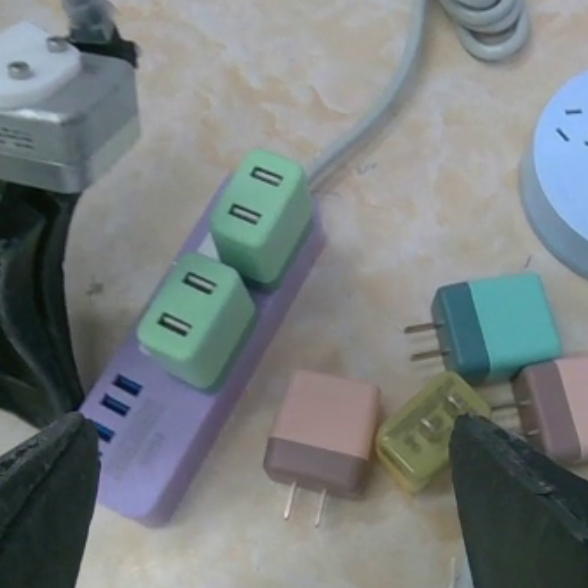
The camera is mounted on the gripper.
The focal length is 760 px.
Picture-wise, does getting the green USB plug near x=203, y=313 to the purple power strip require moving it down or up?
down
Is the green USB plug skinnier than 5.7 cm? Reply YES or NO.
YES
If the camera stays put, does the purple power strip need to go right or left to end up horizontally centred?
right
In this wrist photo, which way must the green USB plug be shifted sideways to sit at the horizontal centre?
right
